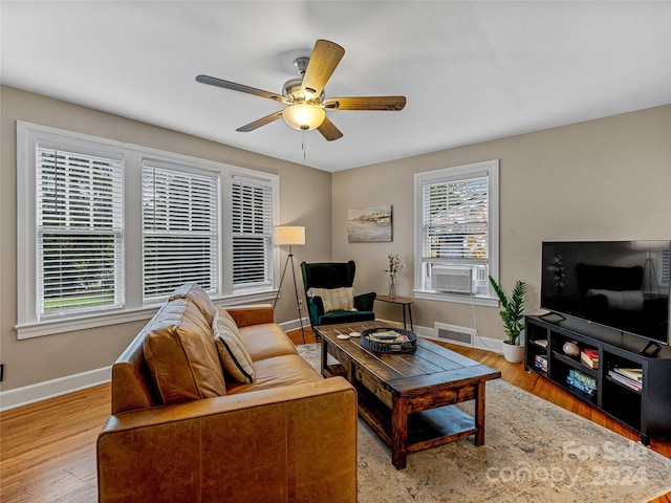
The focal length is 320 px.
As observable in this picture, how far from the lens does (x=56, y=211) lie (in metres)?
2.71

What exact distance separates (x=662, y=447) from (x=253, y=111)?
3.87 m

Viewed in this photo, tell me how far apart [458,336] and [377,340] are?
7.06ft

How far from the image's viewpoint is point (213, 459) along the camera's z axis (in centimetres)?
121

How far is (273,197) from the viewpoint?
452 centimetres

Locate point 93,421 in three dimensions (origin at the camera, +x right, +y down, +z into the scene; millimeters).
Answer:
(-1758, 1239, 2344)

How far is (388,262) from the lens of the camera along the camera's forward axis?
15.7ft

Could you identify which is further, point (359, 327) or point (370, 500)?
point (359, 327)

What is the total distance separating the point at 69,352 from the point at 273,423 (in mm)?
2557

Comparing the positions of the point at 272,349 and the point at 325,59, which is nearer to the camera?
the point at 325,59

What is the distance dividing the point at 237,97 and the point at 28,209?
6.17 feet

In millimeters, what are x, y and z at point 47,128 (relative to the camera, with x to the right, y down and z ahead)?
(-2361, -1011, 2643)

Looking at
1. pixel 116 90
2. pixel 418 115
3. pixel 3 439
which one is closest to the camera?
pixel 3 439

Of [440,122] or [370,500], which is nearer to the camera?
[370,500]

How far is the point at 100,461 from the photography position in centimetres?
111

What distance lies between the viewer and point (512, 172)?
3.68 metres

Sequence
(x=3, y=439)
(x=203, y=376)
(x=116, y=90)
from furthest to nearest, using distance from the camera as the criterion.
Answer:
(x=116, y=90) > (x=3, y=439) > (x=203, y=376)

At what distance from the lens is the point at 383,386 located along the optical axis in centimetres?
185

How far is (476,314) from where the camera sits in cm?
397

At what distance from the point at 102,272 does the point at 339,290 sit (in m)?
2.54

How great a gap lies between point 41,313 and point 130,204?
1163mm

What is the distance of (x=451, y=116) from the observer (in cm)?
311

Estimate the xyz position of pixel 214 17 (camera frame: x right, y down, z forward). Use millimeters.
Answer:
(-657, -1271, 1748)
